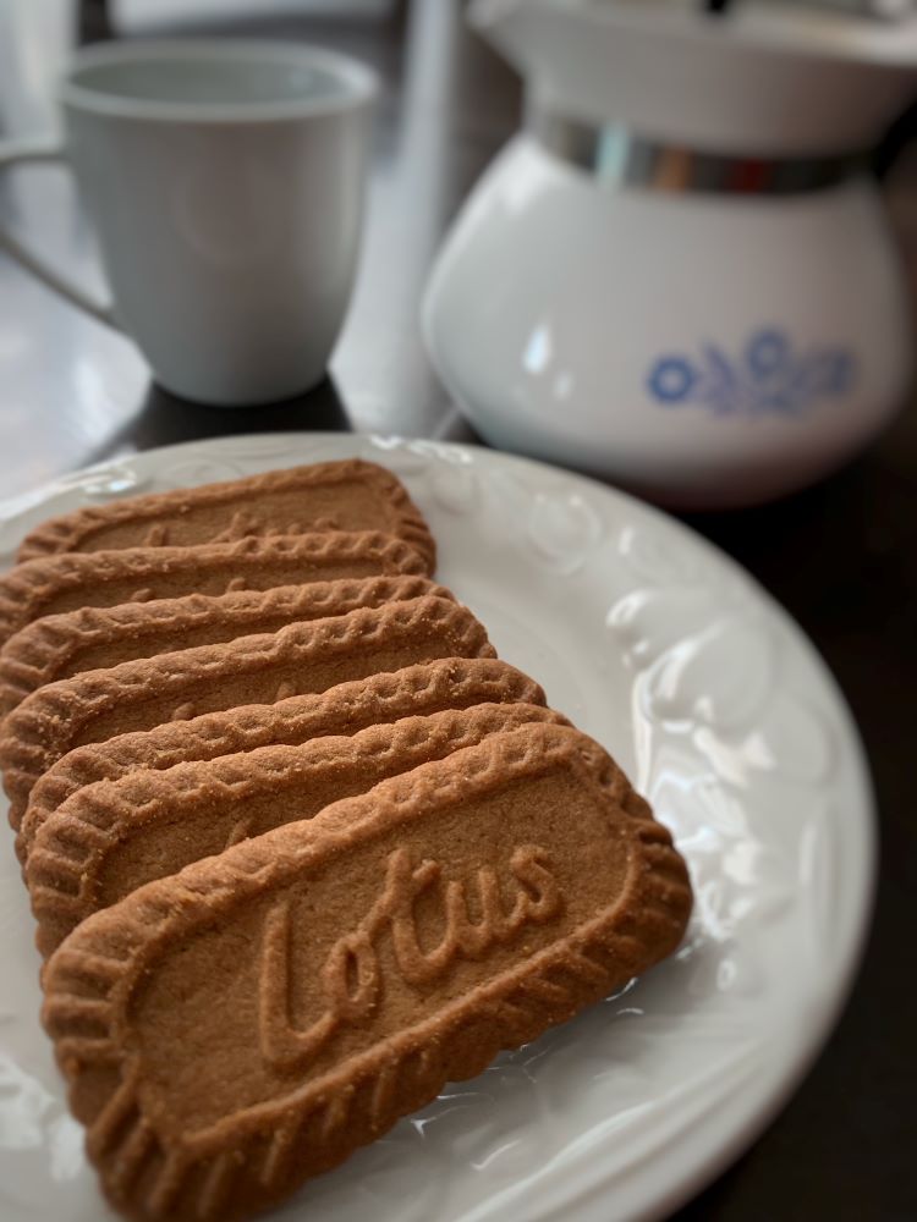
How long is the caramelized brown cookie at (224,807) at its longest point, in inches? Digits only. 2.2
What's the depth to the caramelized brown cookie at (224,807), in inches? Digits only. 6.1
